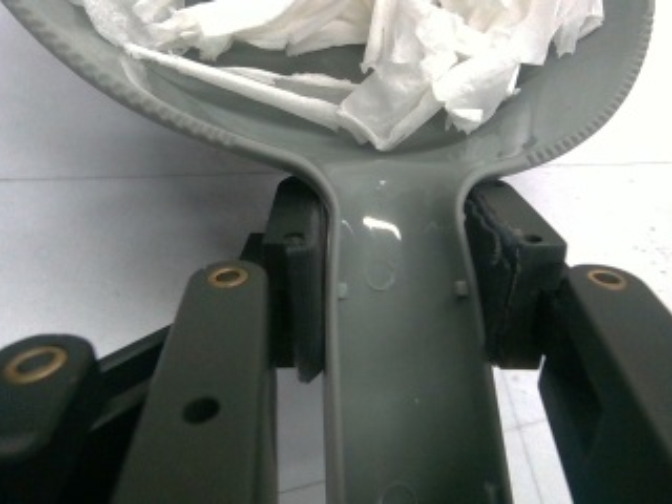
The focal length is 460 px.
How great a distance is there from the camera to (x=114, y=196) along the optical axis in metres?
0.133

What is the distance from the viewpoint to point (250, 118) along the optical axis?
108mm

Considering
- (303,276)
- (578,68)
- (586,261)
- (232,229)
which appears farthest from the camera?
(586,261)

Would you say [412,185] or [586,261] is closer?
[412,185]

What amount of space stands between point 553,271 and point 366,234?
0.036 meters

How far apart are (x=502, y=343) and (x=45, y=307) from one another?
11.0cm

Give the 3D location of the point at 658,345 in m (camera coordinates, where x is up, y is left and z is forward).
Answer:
(-0.013, -0.044, 0.059)

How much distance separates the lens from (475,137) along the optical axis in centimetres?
11.2

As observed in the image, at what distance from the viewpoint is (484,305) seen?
8.4 cm

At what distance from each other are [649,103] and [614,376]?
216mm

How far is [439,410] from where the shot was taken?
77 millimetres

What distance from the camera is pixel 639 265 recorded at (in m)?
0.171

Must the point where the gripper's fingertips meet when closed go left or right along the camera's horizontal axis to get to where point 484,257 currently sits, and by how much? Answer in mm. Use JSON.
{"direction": "right", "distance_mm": 18}

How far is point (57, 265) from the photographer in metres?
0.123

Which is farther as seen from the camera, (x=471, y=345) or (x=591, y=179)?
(x=591, y=179)

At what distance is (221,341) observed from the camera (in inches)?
2.45

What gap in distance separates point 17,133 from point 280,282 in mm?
105

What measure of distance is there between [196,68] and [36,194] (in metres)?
0.063

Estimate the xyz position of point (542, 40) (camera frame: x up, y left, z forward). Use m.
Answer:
(0.055, -0.054, 0.116)

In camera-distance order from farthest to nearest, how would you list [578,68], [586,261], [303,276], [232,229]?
[586,261]
[232,229]
[578,68]
[303,276]

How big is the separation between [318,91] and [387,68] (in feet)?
0.058

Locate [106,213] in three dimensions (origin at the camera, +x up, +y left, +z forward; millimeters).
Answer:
(11, 64, 131)

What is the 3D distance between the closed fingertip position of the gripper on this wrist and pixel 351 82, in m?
0.041

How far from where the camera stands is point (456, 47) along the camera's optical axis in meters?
0.110

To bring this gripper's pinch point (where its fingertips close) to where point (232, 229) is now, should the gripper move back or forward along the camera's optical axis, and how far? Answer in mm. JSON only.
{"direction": "forward", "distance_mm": 31}

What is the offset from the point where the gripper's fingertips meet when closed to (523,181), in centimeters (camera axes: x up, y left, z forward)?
(2.3, -6.2, 6.6)

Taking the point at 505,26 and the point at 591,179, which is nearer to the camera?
the point at 505,26
